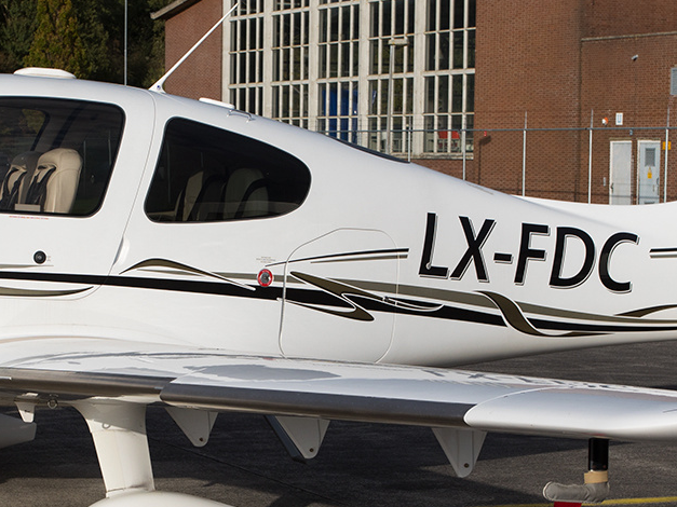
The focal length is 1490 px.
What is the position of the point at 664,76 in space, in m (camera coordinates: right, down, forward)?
(9.63, -5.26, 46.01)

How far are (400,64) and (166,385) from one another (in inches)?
1959

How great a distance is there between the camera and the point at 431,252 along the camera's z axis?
8.46m

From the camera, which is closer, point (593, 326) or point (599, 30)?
point (593, 326)

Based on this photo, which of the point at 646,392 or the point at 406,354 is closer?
the point at 646,392

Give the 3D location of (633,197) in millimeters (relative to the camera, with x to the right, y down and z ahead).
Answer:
(8470, -1582, 44489)

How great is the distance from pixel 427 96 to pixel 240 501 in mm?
46677

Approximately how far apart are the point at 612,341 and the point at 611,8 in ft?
134

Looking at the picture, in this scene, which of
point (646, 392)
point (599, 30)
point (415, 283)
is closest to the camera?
point (646, 392)

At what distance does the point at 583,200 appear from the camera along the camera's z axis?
151 ft

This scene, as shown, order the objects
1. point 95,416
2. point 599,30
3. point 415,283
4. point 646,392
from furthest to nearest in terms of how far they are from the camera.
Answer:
1. point 599,30
2. point 415,283
3. point 95,416
4. point 646,392

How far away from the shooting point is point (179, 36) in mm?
70232

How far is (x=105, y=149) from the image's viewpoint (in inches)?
299

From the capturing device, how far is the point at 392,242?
8.32 meters

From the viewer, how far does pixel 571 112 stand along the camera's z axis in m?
48.4

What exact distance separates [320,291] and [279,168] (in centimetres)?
70

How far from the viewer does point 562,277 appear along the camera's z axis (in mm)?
8938

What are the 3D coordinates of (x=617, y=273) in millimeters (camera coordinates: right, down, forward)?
(1655, 125, 9164)

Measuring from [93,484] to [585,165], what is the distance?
1598 inches

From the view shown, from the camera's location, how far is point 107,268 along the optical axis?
24.6 feet

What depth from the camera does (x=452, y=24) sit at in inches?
2088

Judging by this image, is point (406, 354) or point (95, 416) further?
point (406, 354)

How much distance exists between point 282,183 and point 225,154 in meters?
0.36
